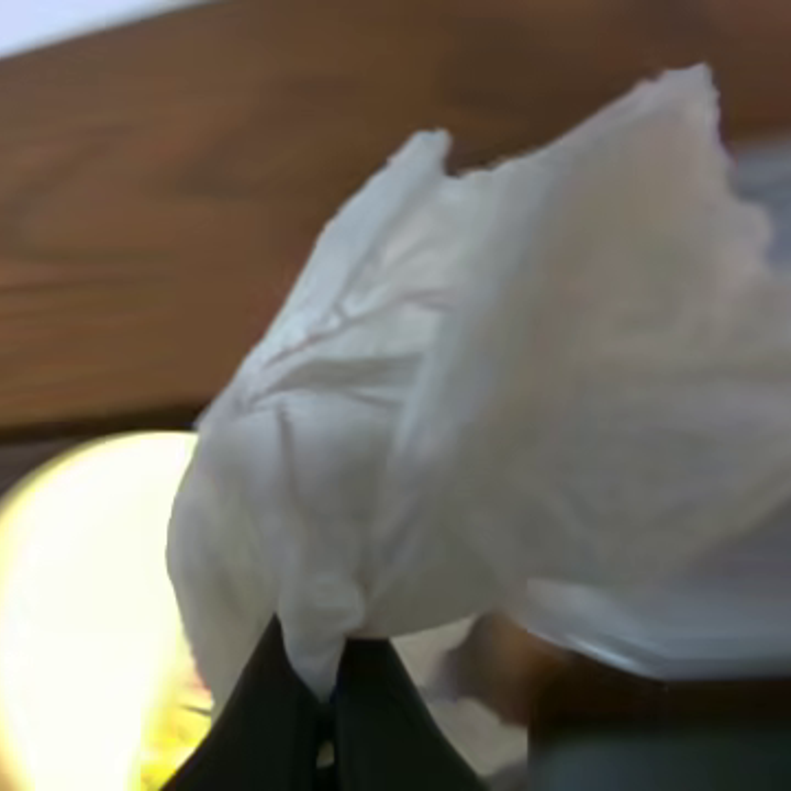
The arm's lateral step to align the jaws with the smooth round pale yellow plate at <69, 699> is 98 mm left.
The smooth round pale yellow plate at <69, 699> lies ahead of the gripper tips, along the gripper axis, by 136 mm.
